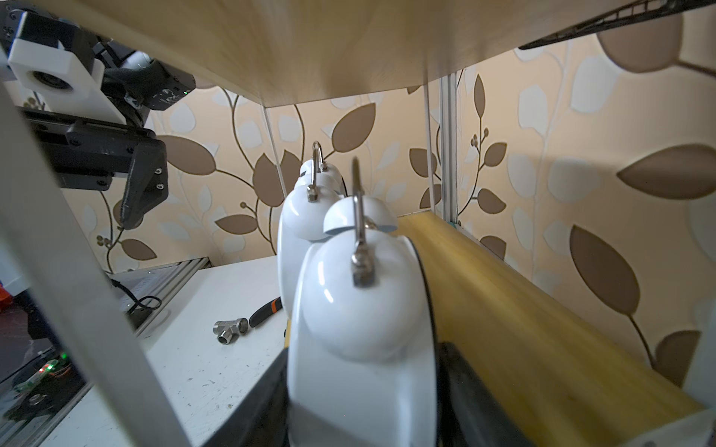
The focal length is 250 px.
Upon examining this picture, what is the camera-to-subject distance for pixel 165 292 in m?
0.592

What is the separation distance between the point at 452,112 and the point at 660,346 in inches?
21.64

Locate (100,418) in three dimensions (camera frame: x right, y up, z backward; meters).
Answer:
(-0.352, -0.249, -0.335)

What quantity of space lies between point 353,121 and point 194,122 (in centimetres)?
39.5

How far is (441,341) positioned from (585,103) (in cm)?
34.0

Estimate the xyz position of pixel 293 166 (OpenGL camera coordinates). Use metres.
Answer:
(-0.190, 0.133, -0.679)

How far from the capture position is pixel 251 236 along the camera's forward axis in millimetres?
726

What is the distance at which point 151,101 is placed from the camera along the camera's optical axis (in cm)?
29.5

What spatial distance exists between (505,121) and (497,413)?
51.4 cm

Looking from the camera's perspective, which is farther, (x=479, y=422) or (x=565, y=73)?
(x=565, y=73)

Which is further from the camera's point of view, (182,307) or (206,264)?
(206,264)

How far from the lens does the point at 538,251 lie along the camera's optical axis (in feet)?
1.435

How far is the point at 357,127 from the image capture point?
0.666 m

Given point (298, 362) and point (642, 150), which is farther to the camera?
point (642, 150)

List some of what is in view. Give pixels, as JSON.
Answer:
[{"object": "board", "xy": [503, 310]}]

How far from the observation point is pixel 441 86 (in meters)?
0.647

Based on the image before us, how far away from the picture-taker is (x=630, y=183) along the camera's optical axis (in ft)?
0.913

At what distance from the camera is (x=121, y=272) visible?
2.374 feet
